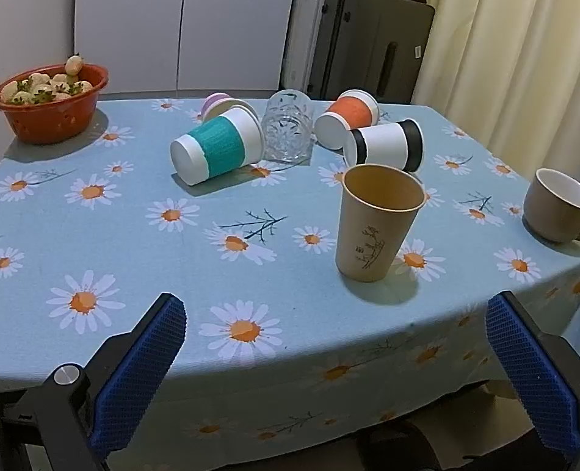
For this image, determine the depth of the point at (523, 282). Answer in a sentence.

Its depth is about 34.7 centimeters.

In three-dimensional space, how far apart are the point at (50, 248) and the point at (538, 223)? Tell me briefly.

Close to 55.1 centimeters.

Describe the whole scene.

A table is covered with a pale blue cloth printed with daisies. Several cups and cup-like containers are on it, some upright and some lying on their sides, along with a reddish-orange bowl of small light-brown items at the back left. Two dark blue gripper fingers show at the bottom of the view, and there is a light curtain at the right.

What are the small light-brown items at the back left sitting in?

They are in a reddish-orange bowl.

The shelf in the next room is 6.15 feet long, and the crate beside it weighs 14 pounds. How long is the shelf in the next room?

The shelf in the next room is 6.15 feet long.

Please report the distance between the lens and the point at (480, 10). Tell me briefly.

Close to 99.5 centimeters.

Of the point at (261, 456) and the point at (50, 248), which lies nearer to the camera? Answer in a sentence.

That would be the point at (50, 248).

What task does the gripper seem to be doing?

Probably picking up a cup

